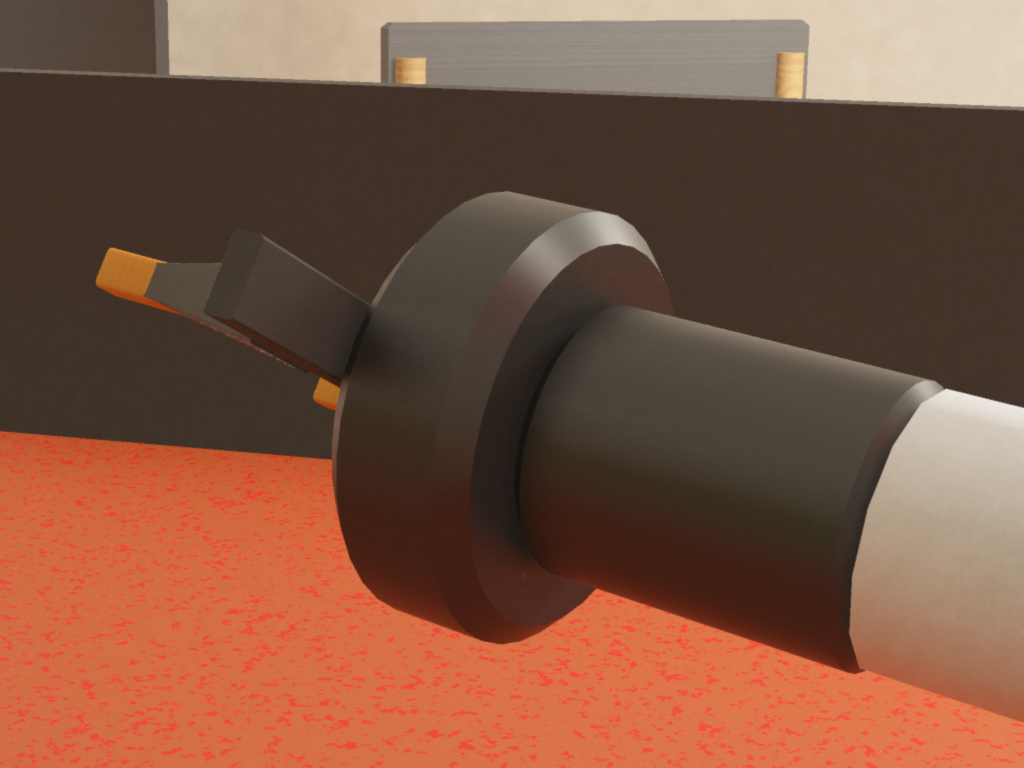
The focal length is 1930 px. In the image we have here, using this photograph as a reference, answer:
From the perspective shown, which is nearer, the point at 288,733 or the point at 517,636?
the point at 517,636

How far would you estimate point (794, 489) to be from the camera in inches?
11.38

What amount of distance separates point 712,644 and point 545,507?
0.44m

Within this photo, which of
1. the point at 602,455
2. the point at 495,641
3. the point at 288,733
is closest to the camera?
the point at 602,455

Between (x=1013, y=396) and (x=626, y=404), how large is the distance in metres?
0.74

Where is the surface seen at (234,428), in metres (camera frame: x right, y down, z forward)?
(-0.160, 0.026, 1.117)

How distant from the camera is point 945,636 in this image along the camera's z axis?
0.28 meters

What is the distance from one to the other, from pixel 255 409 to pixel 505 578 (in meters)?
0.80

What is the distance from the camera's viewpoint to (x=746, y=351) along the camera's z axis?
30.9 centimetres

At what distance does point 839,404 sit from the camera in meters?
0.29

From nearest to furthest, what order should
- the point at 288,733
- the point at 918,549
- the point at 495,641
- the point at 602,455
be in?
the point at 918,549 < the point at 602,455 < the point at 495,641 < the point at 288,733

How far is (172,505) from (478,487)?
616mm

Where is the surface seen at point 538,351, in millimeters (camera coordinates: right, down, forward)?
(4, -5, 315)

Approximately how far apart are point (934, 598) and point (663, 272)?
29.95 inches

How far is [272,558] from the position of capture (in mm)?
833

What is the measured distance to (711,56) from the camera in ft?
5.91

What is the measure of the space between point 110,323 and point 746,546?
872mm

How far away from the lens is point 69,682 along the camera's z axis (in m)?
0.70

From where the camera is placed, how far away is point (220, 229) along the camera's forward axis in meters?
1.09

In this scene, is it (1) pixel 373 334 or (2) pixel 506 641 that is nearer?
(1) pixel 373 334

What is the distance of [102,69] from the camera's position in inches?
130.44

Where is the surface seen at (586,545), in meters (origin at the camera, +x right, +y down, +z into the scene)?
(0.012, 0.026, 0.312)

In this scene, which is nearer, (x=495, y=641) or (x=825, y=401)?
(x=825, y=401)
